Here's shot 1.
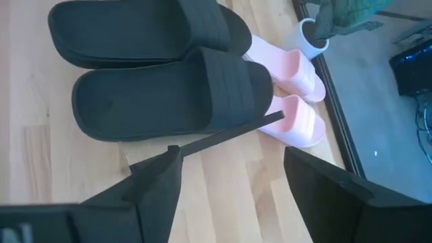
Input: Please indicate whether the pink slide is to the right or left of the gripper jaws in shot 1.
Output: right
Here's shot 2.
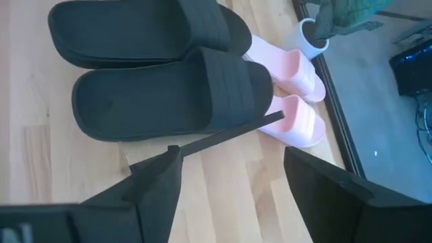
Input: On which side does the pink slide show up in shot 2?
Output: right
